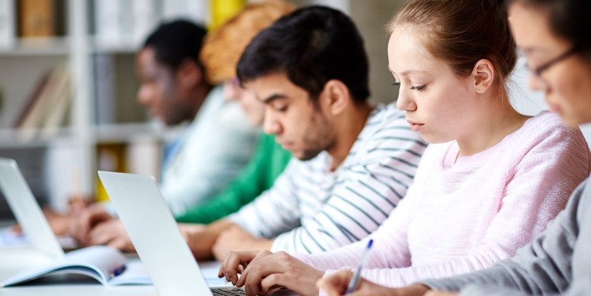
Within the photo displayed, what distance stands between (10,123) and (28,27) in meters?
0.47

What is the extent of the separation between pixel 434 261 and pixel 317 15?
2.24 feet

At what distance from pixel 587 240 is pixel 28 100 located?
2921 millimetres

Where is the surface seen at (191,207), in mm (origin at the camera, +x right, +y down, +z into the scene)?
(-353, 201, 2527)

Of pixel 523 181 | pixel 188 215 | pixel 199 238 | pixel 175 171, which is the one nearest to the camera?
pixel 523 181

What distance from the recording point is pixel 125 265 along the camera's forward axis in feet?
4.83

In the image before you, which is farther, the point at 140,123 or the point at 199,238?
the point at 140,123

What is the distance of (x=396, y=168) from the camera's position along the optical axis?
54.3 inches

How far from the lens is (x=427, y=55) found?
1.09 metres

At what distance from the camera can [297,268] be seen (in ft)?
3.47

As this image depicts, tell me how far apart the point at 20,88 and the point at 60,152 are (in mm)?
400

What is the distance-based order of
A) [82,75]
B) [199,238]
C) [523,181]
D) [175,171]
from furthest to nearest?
[82,75], [175,171], [199,238], [523,181]

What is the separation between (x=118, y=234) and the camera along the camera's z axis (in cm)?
184

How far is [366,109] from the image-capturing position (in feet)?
5.31

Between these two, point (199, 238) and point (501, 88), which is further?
point (199, 238)

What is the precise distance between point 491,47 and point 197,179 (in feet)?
5.30

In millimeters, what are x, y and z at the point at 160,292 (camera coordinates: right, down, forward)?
(-195, 209, 1080)

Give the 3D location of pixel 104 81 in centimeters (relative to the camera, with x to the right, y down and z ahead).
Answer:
(-85, -30, 332)

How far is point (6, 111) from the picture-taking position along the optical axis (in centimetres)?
341

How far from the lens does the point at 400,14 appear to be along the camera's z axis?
117 cm

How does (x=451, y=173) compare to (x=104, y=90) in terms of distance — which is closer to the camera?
(x=451, y=173)

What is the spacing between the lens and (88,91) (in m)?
3.30

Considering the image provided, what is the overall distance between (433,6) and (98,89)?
244cm
